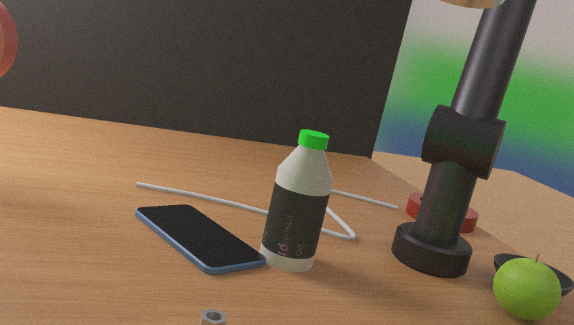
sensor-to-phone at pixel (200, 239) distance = 23 inches.
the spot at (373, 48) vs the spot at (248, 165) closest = The spot at (248, 165).
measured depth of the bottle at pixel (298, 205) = 22 inches.
